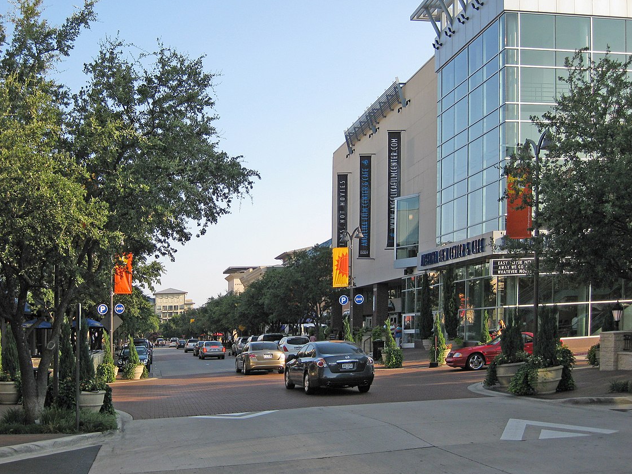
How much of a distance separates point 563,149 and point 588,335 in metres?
19.6

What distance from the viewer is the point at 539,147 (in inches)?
862

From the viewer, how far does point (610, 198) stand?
16.9m

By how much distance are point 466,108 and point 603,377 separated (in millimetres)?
23694

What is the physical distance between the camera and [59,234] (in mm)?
12588

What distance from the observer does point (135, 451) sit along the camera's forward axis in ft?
39.8

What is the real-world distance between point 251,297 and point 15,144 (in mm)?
67670

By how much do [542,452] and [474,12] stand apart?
34264mm

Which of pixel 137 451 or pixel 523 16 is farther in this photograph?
pixel 523 16

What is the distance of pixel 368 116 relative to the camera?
6103 cm

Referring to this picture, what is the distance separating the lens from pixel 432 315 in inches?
1865

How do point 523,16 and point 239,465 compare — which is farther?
point 523,16

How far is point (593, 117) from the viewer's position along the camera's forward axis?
62.2ft

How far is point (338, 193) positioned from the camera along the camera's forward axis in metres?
64.3

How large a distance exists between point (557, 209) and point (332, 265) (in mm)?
43614

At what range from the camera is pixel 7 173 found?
1200 cm

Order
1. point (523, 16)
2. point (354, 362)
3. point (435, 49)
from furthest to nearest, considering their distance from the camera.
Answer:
point (435, 49)
point (523, 16)
point (354, 362)

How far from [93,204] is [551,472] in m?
8.59

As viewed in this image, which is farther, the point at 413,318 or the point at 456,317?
the point at 413,318

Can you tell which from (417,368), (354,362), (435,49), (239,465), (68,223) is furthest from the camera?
(435,49)

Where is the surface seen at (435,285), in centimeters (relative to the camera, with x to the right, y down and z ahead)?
(767, 309, 4710)

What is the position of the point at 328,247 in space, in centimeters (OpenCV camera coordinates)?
(116, 92, 6636)

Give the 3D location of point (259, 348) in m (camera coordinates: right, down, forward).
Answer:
(-2.54, 5.03, 32.95)
